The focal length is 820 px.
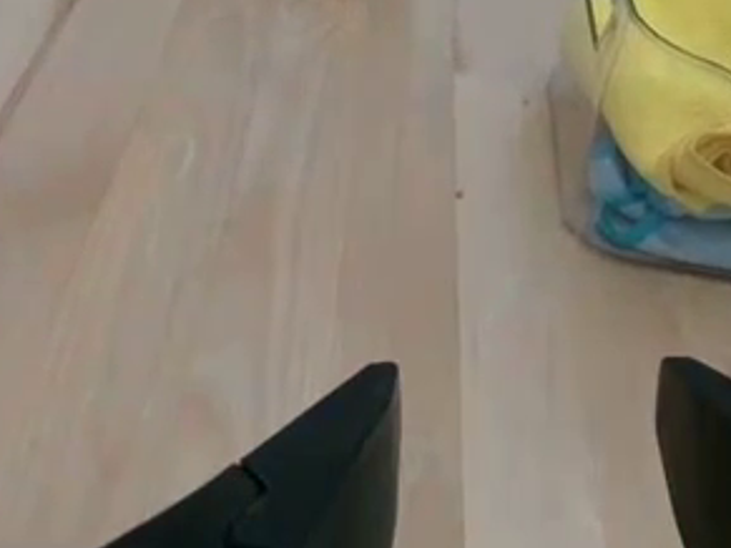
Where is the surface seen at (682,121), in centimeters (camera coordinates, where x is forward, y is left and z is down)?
(29.9, -12.1, -5.8)

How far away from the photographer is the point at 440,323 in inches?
12.13

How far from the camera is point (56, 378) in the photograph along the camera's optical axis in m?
0.271

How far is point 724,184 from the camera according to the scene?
0.300 metres

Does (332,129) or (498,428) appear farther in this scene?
(332,129)

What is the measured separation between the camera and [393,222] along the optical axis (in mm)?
338

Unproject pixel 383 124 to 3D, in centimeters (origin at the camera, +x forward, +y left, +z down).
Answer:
(37.9, -0.9, -7.0)

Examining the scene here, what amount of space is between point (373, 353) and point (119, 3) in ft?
0.759

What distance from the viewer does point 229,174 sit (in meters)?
0.342

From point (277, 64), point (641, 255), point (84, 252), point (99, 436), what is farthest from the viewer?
point (277, 64)

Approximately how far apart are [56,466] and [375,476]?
194 millimetres

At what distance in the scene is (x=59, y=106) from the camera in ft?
1.161

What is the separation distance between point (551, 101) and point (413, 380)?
194 millimetres

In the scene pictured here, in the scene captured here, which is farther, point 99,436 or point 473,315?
point 473,315

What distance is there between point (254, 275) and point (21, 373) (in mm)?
84

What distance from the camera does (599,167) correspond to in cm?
34.8

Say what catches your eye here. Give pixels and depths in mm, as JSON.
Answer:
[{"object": "yellow towel", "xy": [707, 111], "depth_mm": 294}, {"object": "light blue towel", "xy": [641, 214], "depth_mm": 336}]

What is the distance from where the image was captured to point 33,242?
12.02 inches
